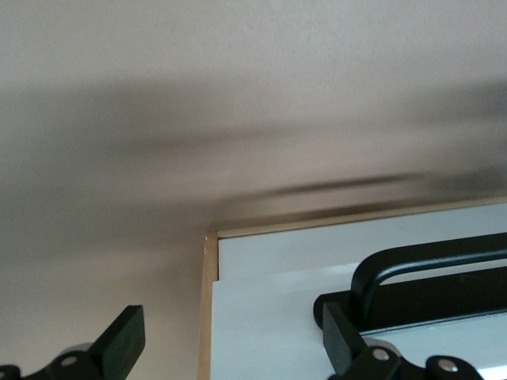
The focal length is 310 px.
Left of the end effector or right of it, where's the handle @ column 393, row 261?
right
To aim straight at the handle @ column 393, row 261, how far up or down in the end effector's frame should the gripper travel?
2.6 centimeters up
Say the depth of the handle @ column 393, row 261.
16.4 centimeters
